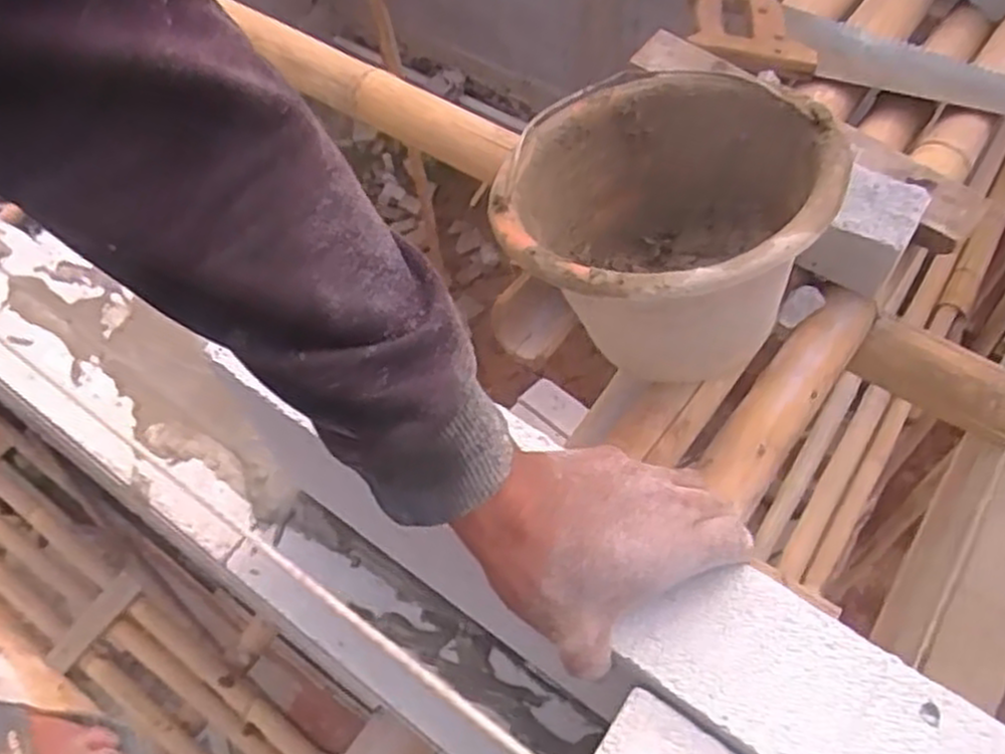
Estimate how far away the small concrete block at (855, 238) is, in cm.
69.7
